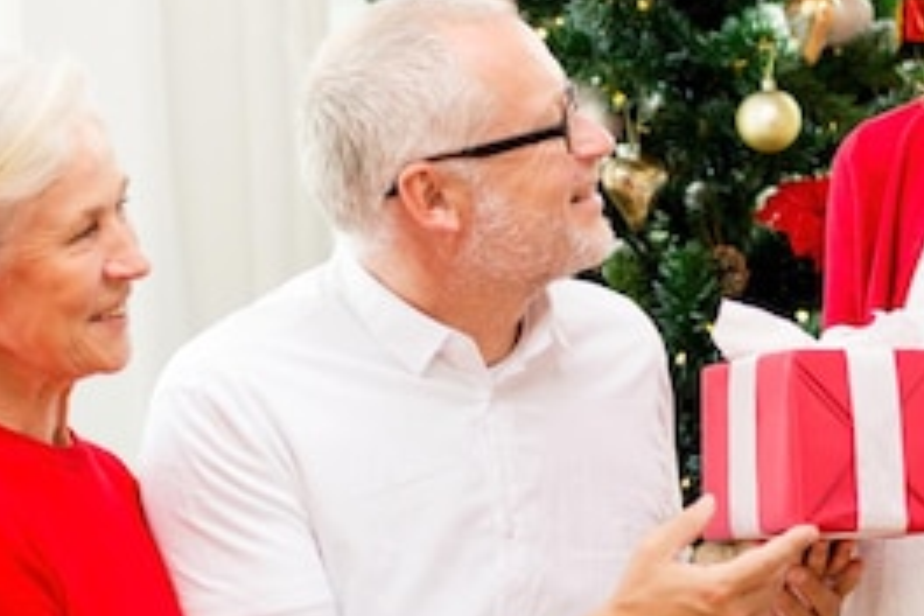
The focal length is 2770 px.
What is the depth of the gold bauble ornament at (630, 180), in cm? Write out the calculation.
Endpoints: (658, 163), (627, 226)
Real size ≈ 9.2 cm
Size in the image = √((658 − 627)² + (226 − 163)²) = 70 px
Depth = focal length × real size / size in the image = 2770 × 9.2 / 70 = 364.1 cm
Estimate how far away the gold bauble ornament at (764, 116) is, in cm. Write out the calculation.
Endpoints: (734, 120), (803, 120)
Real size ≈ 8.9 cm
Size in the image = 803 − 734 = 69 px
Depth = focal length × real size / size in the image = 2770 × 8.9 / 69 = 357.3 cm
